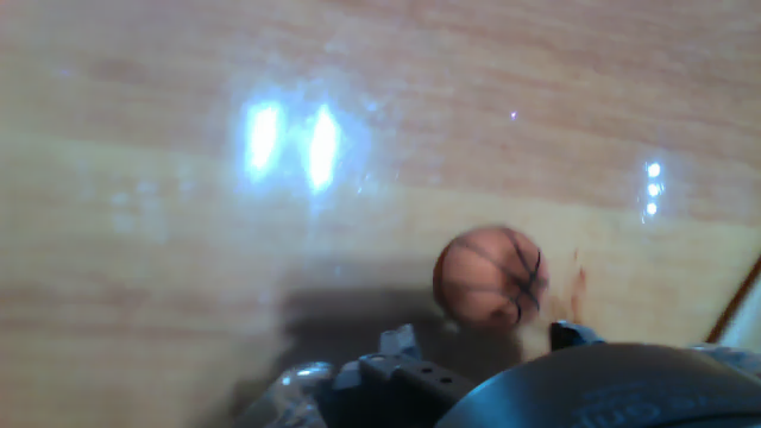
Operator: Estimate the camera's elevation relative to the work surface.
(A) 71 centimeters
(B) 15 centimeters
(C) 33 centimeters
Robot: (C) 33 centimeters
